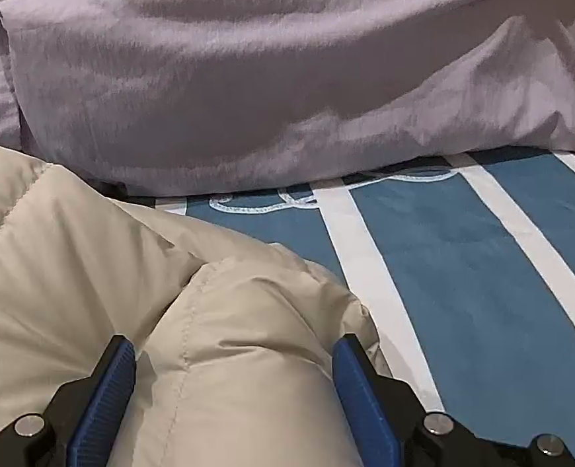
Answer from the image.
**Which is the more distant of the point at (214, 98) and the point at (511, 302)? Tell me briefly.**
The point at (214, 98) is further away.

**Need depth of the point at (263, 392) from the camera. Answer in centimetres. Tell me briefly.**
Close to 9.5 cm.

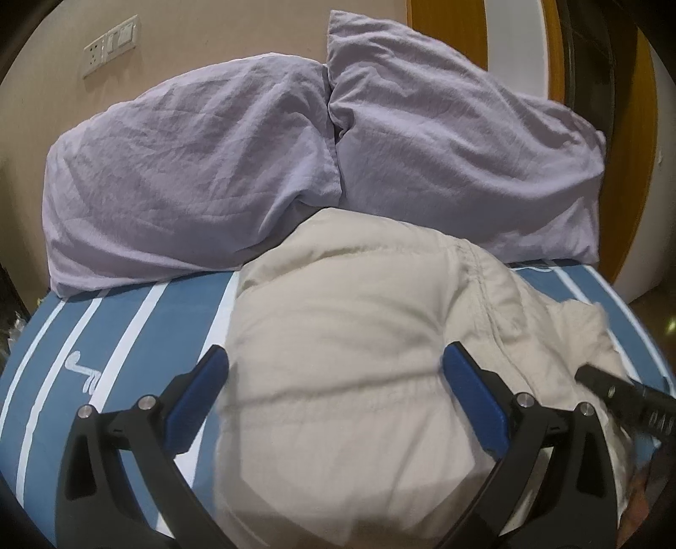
**Which is the more distant of the point at (321, 405) and the point at (269, 240)? Tell me briefly.**
The point at (269, 240) is further away.

**Need depth of the point at (200, 376) from the camera. Answer in centimetres. Tell me briefly.**
Close to 8.2 cm.

